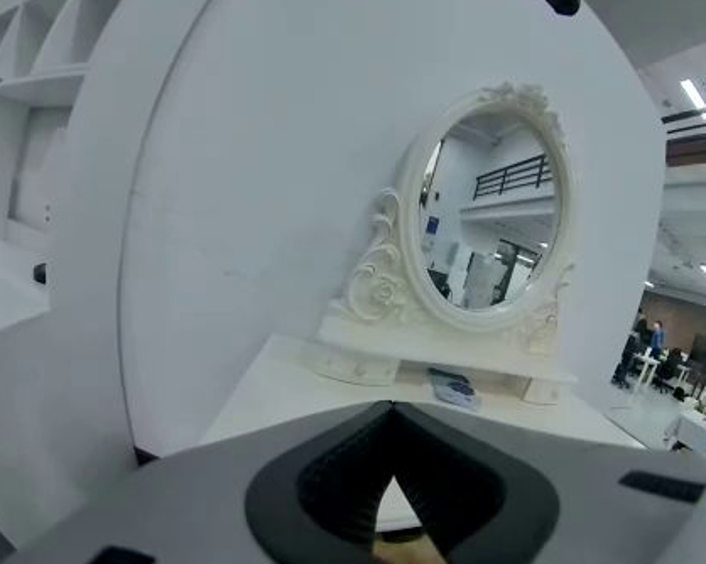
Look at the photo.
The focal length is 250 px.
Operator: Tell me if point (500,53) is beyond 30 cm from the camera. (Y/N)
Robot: Y.
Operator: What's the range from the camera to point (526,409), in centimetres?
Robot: 52.4 cm.
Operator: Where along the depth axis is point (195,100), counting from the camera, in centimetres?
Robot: 56.0 cm.
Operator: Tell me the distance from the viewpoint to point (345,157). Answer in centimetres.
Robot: 59.5 cm.
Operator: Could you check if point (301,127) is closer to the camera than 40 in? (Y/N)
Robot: Y.
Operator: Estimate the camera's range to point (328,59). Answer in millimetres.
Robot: 545 mm.
